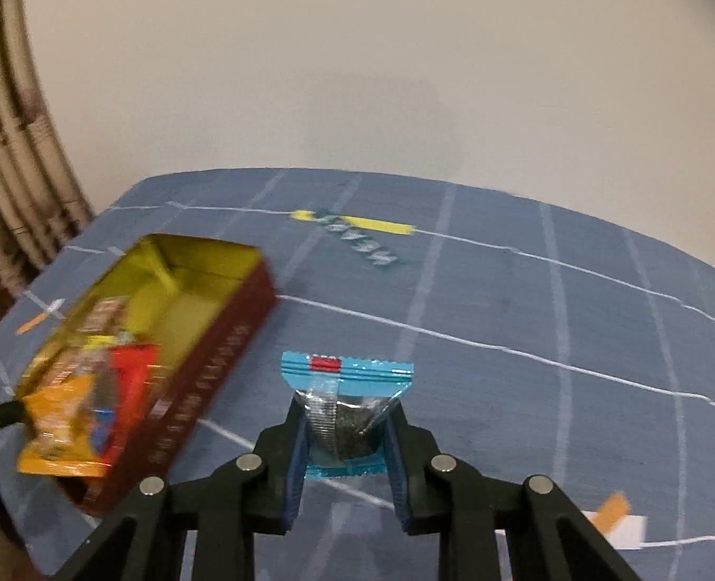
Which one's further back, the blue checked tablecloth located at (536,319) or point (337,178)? point (337,178)
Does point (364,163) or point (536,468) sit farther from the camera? point (364,163)
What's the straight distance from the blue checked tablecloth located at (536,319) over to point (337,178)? 12.3 inches
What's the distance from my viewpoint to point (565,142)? 11.8 inches
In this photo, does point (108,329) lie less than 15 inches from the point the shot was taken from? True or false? true
